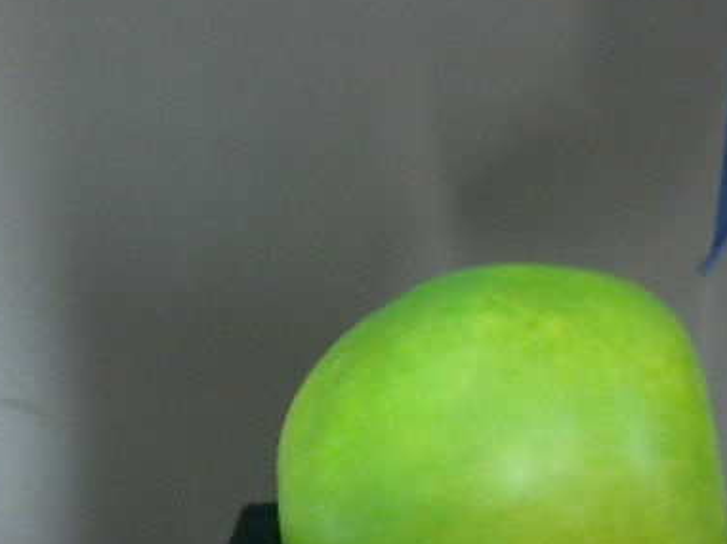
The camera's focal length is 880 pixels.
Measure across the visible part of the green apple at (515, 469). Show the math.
Physical size ~ 8.2 cm
Edges: (279, 469), (720, 469)
Size in the image = 720 - 279 = 441 px
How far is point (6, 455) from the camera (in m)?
0.26
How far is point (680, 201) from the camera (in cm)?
27.6
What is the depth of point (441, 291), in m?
0.17
